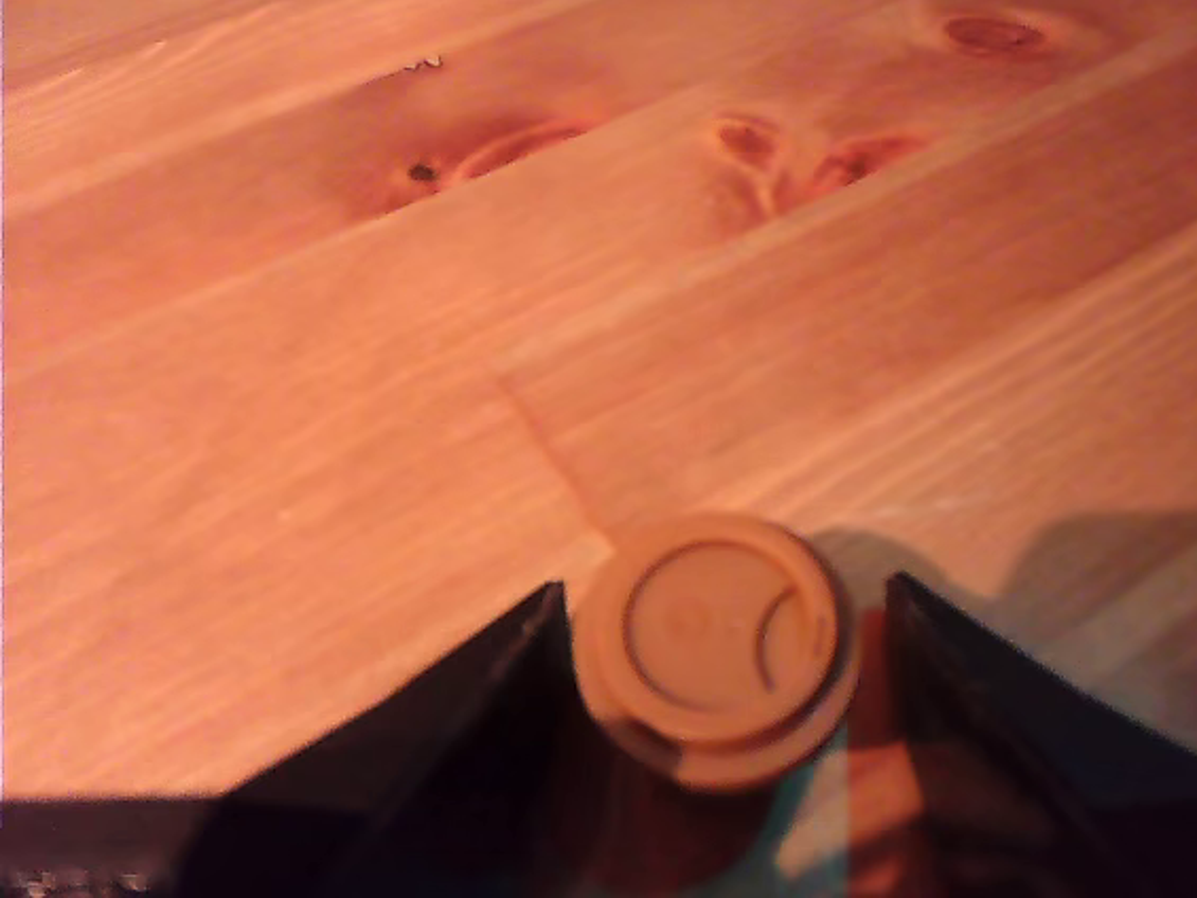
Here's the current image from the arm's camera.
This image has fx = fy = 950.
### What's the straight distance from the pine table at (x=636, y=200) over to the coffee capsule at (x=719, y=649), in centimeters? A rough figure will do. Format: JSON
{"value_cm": 11}

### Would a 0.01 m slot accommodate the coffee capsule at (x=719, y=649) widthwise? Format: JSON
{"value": false}

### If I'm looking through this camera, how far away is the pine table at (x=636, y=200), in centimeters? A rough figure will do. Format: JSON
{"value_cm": 19}

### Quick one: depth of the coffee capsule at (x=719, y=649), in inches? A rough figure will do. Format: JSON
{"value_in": 4}

